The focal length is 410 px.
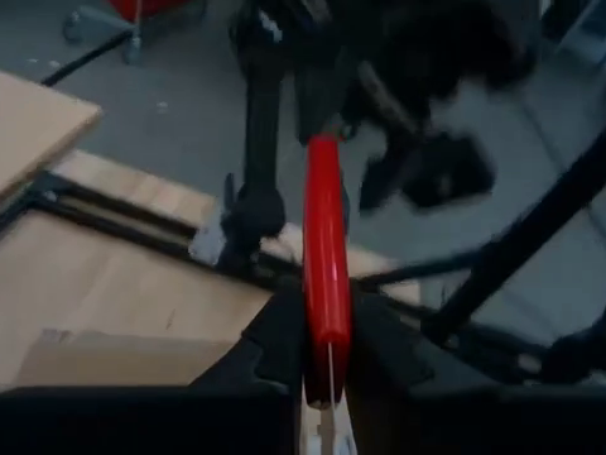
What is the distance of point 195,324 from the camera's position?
610 millimetres

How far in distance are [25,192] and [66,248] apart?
0.455ft

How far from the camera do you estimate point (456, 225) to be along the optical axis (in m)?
2.228

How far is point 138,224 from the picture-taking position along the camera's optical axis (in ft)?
2.294

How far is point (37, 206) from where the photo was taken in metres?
0.664

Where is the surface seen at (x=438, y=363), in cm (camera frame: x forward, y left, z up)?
(6.6, -2.1, -2.2)

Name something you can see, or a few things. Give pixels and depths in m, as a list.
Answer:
- red handle (323,240): 0.104 m

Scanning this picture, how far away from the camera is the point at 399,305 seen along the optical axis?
72.7 cm

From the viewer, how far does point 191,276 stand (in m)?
0.673

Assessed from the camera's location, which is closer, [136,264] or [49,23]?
[136,264]

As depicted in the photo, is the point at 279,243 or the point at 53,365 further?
the point at 279,243

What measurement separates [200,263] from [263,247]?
4.46 inches

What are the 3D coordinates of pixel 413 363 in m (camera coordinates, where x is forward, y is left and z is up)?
(0.065, -0.017, -0.022)

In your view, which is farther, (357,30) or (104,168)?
(104,168)

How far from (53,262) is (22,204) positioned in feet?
0.437

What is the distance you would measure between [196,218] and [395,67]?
55.9 cm

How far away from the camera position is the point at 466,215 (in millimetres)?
2336

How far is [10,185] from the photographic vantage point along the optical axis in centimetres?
66.8
